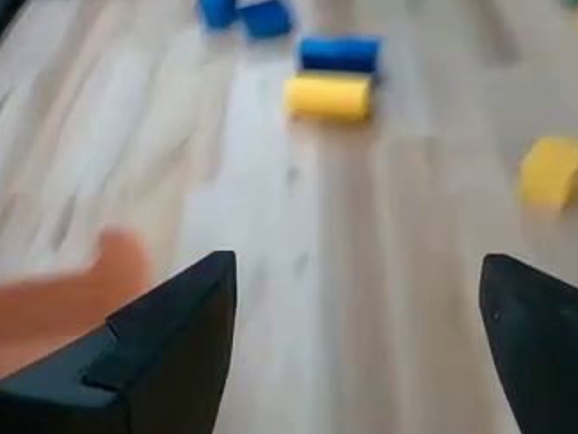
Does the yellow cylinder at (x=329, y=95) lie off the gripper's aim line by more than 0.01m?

Yes

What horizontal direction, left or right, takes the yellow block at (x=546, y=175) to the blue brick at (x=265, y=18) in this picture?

Left

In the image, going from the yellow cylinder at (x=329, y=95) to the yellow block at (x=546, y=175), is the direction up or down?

Down

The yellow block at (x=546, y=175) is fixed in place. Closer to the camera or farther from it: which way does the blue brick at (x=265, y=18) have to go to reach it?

Closer

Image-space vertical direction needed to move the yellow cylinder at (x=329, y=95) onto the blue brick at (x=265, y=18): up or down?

Up

